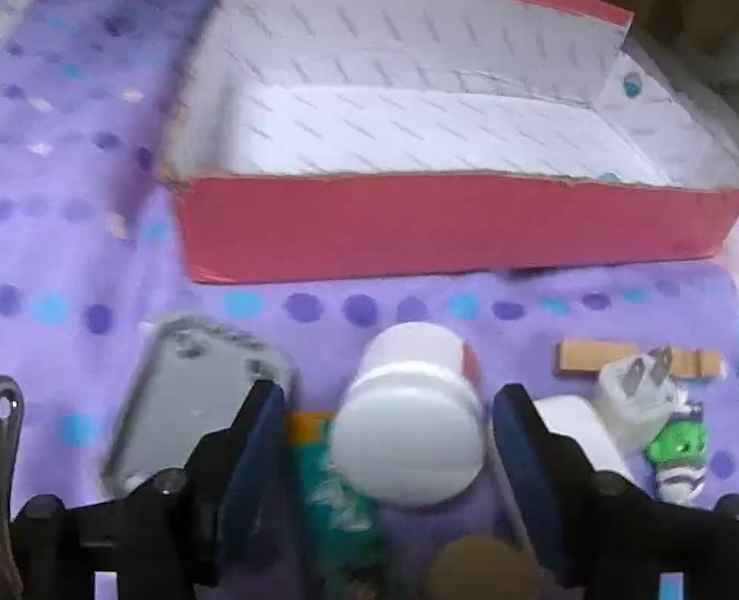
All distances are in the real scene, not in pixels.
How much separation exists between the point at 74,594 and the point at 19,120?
230 millimetres

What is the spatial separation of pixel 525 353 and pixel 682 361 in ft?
0.24

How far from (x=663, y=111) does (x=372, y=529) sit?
300 mm

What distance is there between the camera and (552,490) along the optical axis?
78 mm

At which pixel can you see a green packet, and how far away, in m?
(346, 520), 0.122 m

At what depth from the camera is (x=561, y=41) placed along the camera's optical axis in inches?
9.83

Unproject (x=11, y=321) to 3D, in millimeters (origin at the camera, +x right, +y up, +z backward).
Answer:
(-126, -10, -128)

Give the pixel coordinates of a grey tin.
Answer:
[195,407]

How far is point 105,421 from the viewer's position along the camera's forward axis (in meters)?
0.13

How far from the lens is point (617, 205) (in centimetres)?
16.6

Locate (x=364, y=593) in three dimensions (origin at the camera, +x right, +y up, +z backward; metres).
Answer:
(-0.002, -0.082, -0.110)

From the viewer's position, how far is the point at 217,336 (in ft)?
0.48

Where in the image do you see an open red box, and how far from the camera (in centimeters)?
(459, 226), 16.2 centimeters

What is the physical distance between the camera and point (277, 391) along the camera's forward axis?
11.4 cm

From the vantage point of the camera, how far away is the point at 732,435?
0.16m

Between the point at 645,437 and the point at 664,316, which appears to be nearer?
the point at 645,437

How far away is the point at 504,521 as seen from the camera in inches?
5.19

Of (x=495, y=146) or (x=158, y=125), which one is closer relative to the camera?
(x=158, y=125)

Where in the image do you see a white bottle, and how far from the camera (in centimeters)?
[406,437], 11.6 centimeters

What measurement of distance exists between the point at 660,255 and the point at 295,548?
21.4cm

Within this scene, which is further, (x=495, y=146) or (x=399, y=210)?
(x=495, y=146)
